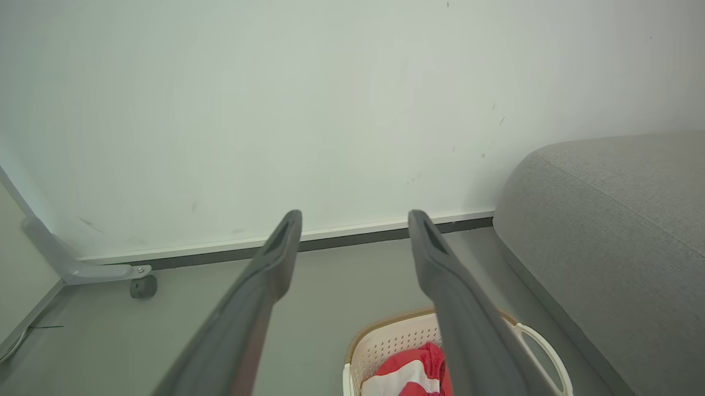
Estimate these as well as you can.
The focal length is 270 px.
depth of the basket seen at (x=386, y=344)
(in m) 0.460 m
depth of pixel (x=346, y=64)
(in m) 0.538 m
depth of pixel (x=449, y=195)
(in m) 0.751 m
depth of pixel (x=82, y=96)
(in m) 0.483 m
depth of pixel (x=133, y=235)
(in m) 0.653 m
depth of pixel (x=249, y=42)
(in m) 0.490 m
